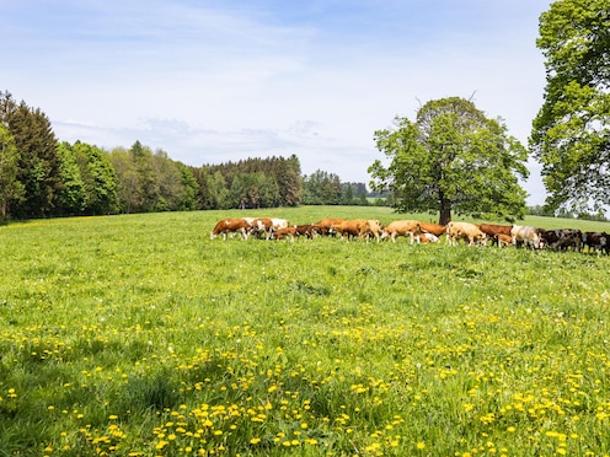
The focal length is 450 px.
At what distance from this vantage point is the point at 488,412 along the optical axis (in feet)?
17.6

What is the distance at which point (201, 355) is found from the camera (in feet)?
23.2

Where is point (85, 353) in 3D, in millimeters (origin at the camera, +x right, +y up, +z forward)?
(-3601, -2048, 7227)

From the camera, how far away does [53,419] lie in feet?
15.5

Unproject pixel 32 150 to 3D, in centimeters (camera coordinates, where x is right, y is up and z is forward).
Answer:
(-4585, 1313, 7436)

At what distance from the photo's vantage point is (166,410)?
4.93 metres

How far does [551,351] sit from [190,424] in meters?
6.06

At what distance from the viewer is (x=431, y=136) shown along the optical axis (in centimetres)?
3982

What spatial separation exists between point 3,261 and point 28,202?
67.7 m

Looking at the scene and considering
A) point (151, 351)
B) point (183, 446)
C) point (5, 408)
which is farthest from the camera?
point (151, 351)

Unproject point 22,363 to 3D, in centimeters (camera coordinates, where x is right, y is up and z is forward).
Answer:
(-419, -200, 650)

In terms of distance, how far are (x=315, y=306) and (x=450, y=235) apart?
2150 centimetres

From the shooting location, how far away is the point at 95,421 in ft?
15.7

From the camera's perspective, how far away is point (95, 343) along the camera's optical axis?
7.59m

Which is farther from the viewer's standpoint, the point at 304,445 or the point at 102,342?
the point at 102,342

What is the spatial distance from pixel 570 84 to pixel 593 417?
24.6 m

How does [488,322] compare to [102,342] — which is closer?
[102,342]

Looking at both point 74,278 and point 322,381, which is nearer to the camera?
point 322,381

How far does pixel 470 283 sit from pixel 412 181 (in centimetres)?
2590

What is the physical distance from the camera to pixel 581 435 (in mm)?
4617

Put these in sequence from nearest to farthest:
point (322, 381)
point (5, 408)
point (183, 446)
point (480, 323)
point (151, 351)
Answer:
point (183, 446), point (5, 408), point (322, 381), point (151, 351), point (480, 323)

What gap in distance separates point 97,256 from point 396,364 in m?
16.8

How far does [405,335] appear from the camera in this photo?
27.5 feet
